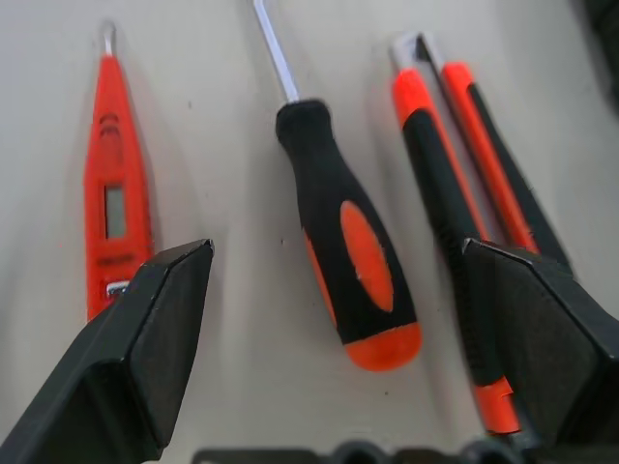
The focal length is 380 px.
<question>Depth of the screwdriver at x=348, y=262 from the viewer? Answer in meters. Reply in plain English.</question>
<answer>0.108 meters from the camera.</answer>
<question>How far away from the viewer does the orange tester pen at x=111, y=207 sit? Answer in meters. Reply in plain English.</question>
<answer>0.119 meters or so.</answer>
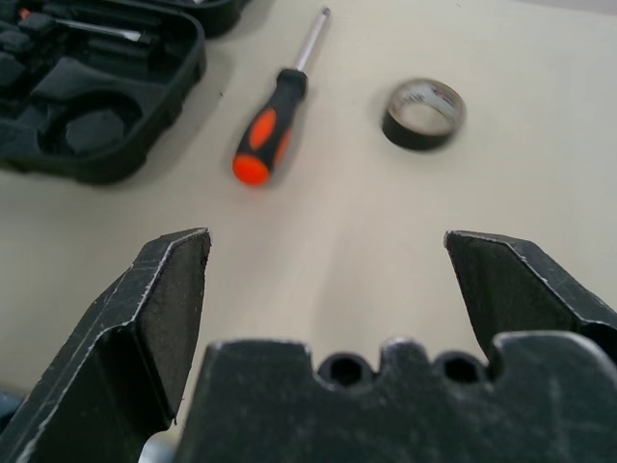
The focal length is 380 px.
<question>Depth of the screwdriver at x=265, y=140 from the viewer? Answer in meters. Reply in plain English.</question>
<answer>0.216 meters from the camera.</answer>
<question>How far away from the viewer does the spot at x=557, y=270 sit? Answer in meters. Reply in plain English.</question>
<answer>0.068 meters or so.</answer>
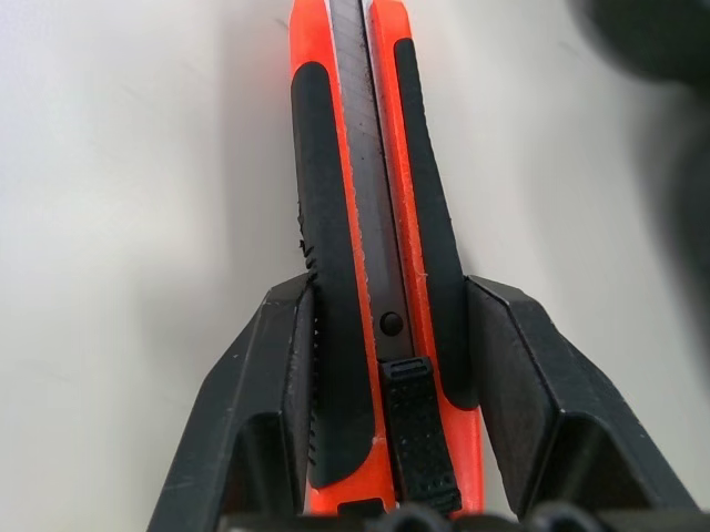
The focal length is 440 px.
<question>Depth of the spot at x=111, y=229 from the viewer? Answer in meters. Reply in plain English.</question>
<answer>0.097 meters from the camera.</answer>
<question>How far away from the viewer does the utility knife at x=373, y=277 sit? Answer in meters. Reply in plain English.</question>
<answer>0.091 meters or so.</answer>
